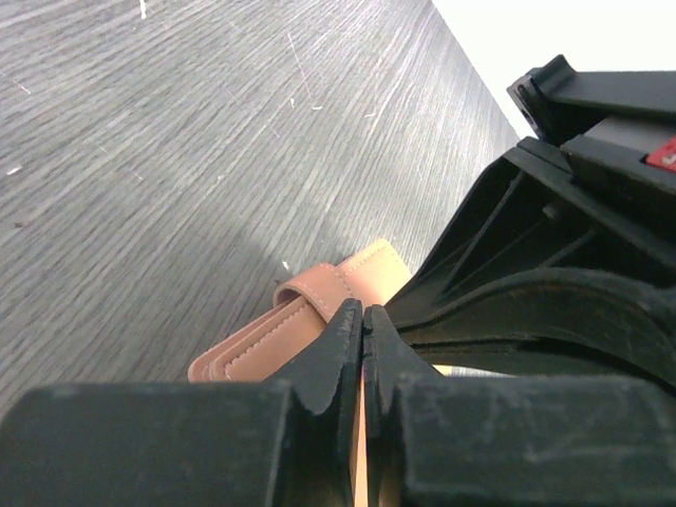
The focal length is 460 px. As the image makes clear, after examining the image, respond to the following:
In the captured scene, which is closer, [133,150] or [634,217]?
[634,217]

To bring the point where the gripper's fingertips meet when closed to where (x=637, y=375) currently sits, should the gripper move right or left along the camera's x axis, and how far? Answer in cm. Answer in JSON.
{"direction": "right", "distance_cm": 5.1}

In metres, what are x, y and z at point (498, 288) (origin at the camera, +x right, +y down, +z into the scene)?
(0.037, 0.008, 0.102)

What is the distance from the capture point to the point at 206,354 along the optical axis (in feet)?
0.471

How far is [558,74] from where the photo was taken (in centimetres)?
12.3

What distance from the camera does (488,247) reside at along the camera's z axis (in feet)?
0.437

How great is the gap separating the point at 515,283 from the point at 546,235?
34mm

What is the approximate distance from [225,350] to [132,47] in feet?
0.372

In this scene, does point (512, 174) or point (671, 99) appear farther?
point (512, 174)

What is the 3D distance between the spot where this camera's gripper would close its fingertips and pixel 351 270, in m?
0.031

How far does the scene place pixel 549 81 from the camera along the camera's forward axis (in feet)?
0.407

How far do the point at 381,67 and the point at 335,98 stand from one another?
7.6cm

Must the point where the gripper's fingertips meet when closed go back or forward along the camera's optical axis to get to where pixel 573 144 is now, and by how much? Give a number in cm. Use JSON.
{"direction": "back", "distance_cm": 5.6}

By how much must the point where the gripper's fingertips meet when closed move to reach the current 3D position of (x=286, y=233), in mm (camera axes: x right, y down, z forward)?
(-28, -27, 41)

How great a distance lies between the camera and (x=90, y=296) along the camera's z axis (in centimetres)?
12.9

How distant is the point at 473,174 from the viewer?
0.363 metres

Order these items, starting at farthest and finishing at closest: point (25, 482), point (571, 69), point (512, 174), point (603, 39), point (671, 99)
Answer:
1. point (603, 39)
2. point (512, 174)
3. point (571, 69)
4. point (671, 99)
5. point (25, 482)

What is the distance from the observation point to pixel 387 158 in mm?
271

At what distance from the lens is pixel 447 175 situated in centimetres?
32.4

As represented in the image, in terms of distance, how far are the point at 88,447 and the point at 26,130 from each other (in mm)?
131

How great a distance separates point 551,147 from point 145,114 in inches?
5.24

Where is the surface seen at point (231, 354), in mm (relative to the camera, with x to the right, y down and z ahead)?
(-30, 29, 134)

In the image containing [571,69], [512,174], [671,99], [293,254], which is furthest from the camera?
[293,254]

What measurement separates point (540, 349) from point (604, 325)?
1.23 inches

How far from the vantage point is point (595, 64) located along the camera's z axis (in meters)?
0.446

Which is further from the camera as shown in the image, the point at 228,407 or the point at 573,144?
the point at 573,144

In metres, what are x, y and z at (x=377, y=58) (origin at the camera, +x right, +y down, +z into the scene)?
(0.027, -0.132, 0.307)
